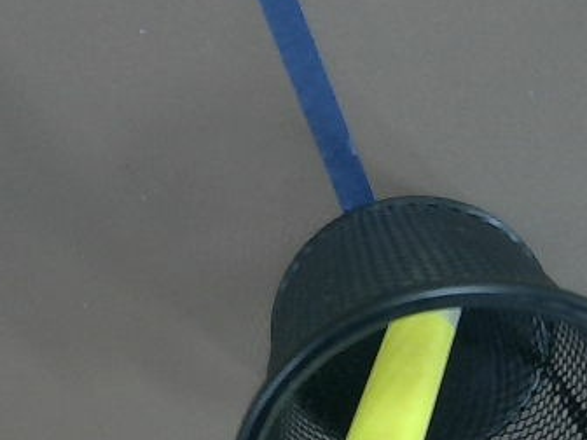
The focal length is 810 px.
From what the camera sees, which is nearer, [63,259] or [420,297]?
[420,297]

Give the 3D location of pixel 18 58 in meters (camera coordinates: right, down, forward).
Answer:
(-0.078, -0.046, 0.227)

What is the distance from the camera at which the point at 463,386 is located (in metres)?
0.242

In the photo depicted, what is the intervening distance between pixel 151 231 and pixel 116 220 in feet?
0.035

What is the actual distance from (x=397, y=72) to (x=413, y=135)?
0.059ft

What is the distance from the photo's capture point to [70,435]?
0.832 ft

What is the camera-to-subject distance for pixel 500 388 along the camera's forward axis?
0.241 meters

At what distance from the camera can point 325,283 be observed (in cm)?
19.1

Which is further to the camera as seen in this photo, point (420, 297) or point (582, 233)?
point (582, 233)

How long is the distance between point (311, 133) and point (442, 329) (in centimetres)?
6.8

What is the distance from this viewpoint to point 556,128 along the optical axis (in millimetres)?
228

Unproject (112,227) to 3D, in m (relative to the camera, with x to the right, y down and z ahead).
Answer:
(-0.054, 0.002, 0.238)

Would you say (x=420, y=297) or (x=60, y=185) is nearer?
(x=420, y=297)

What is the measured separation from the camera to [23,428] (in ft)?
0.832

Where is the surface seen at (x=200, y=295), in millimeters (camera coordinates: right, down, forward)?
(-28, 23, 242)

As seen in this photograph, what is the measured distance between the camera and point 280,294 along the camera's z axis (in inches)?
9.18

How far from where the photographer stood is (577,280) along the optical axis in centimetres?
23.8

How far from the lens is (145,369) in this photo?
0.813 feet

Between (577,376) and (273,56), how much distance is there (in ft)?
0.391

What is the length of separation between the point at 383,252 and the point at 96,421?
0.117 metres

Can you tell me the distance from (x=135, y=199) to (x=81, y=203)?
0.053ft
